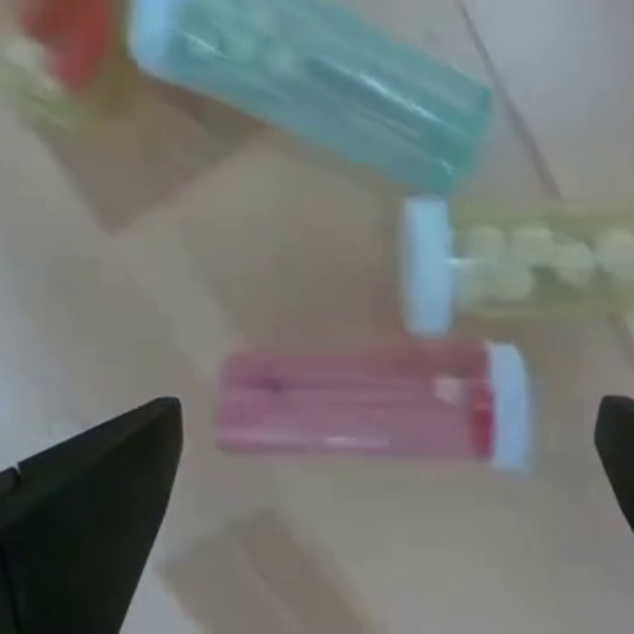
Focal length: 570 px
How much farther forward along the gripper's axis is the white cap seen at (427, 226) than the fingertips in cm?
0.7 cm
What side-to-side motion aligns the claw with the pink bottle seen at (423, 398) in cm?
1.0 cm right
Does the hand have to go higher or lower in its camera image to point at the white cap seen at (427, 226)?
a) down
b) up
b) up
What forward advance puts the fingertips level with the pink bottle seen at (423, 398)?
a) 4.4 cm
b) 2.3 cm
b) 2.3 cm
